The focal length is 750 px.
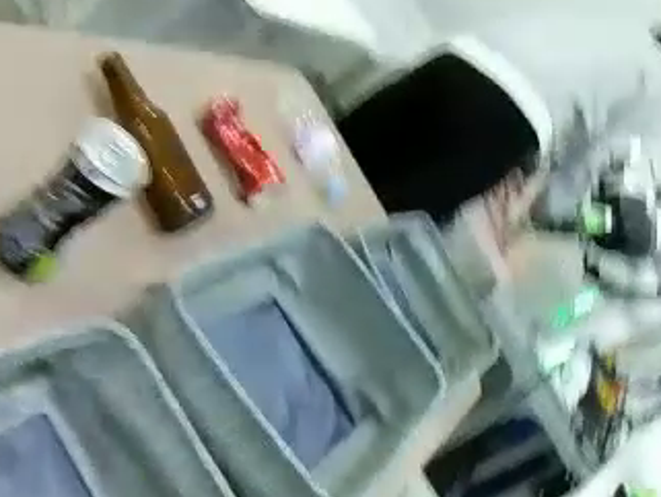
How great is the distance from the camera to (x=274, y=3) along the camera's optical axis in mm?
1327

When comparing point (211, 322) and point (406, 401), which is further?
point (406, 401)

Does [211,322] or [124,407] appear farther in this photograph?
[211,322]

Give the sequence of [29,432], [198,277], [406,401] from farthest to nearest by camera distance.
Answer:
[406,401] → [198,277] → [29,432]

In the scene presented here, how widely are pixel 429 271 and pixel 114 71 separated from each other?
55.2 centimetres

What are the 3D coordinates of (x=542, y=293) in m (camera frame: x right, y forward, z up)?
(0.684, 2.347, -0.140)

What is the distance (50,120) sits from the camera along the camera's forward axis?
647 millimetres

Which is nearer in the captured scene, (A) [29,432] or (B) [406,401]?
(A) [29,432]

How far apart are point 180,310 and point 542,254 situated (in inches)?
87.19

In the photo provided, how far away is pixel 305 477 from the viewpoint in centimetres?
50.3

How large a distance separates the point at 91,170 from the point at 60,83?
273 mm

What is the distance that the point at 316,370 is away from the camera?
30.57 inches

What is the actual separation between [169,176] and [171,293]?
0.194m

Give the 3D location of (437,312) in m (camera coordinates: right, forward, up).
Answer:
(0.156, 1.081, -0.092)

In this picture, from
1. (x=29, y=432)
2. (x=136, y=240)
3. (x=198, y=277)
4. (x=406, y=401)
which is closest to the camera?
(x=29, y=432)

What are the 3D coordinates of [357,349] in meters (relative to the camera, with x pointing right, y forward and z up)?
(0.028, 0.782, -0.106)

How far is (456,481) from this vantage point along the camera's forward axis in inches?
99.91

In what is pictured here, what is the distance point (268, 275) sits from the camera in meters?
0.771

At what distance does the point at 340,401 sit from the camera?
2.541 ft

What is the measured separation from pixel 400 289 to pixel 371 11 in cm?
127.6

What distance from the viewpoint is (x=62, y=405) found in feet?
1.585

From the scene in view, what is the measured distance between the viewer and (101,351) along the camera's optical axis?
47.5cm

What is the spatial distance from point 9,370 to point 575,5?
3.224 m
